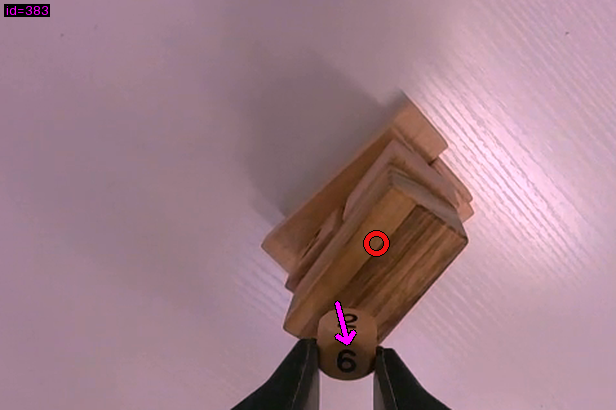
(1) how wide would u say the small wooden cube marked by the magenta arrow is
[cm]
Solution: 1.6 cm
